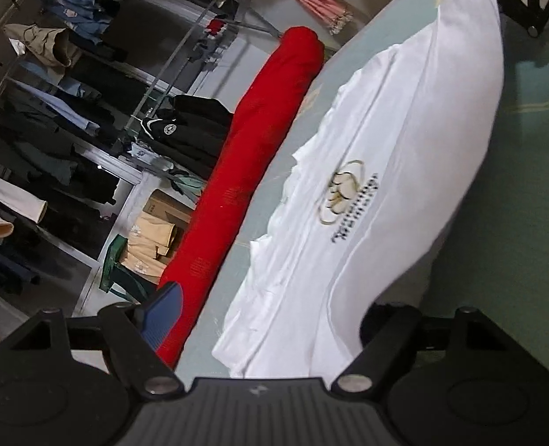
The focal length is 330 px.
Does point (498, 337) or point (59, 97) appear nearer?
point (498, 337)

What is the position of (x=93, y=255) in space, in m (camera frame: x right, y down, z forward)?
(-1.379, 0.261, 2.249)

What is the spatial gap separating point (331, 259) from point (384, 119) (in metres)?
0.161

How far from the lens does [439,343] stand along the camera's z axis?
0.311 ft

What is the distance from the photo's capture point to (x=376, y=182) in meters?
0.287

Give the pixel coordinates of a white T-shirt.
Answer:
(403, 160)

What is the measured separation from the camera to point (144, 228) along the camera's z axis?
5.894 ft

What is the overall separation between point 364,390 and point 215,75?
2729mm

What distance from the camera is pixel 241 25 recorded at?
2.226 meters

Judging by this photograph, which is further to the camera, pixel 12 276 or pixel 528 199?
pixel 12 276

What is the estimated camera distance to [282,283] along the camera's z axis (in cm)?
37.0

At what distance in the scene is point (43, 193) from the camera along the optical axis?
171.0 cm

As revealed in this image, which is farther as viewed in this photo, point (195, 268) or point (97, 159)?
point (97, 159)

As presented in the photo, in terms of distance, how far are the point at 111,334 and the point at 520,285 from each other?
0.546 ft

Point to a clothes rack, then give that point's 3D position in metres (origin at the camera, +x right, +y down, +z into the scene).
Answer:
[54, 142], at (-1.308, -0.473, 1.608)

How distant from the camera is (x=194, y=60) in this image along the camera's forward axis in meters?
2.280

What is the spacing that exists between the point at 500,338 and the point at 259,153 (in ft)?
2.615

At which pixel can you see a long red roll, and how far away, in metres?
(253,169), 0.830 metres

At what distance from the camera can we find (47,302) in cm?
206.4

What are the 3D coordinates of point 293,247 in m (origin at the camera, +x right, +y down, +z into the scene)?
(0.023, 0.029, 0.393)
